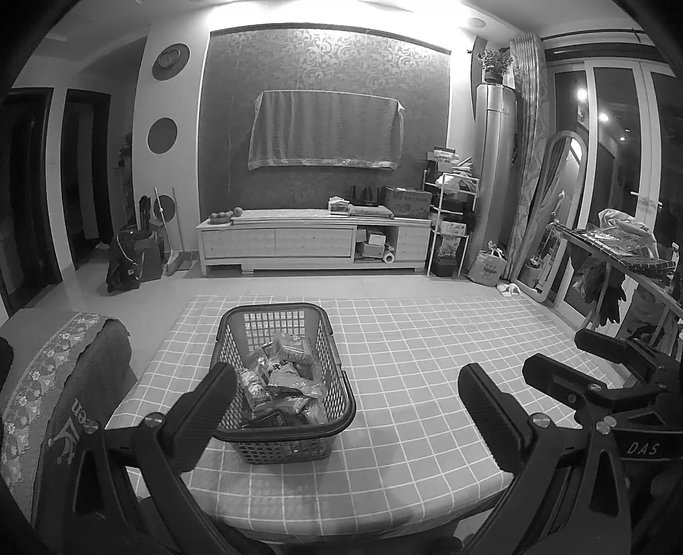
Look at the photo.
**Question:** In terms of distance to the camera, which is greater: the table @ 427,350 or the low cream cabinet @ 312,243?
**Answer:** the low cream cabinet

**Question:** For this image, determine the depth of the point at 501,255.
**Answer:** about 1.79 m

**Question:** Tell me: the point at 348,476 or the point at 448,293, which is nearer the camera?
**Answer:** the point at 348,476

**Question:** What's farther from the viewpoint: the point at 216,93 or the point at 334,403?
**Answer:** the point at 216,93

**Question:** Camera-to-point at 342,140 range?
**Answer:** about 1.67 m

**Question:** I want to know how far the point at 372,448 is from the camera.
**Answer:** about 0.33 m

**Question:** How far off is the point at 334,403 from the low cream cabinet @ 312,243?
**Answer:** about 1.50 m

